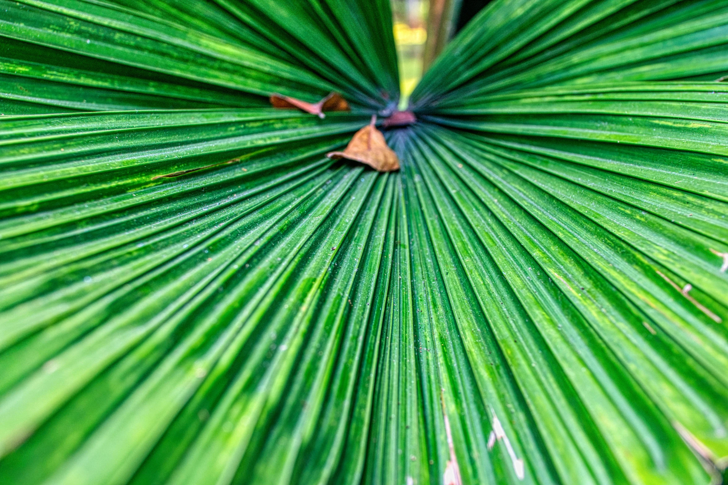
The spot at (51, 395) — depth? Tell me briefly.
Answer: Roughly 13.0 centimetres.
What depth would a depth sensor at the camera report for the spot at (502, 252)? Tell me briefly.
Answer: About 20.3 centimetres.
Which is nearer to the camera, would you say: the spot at (714, 288) or the curled brown leaf at pixel (370, 149)? Answer in a sentence.
Answer: The spot at (714, 288) is nearer.
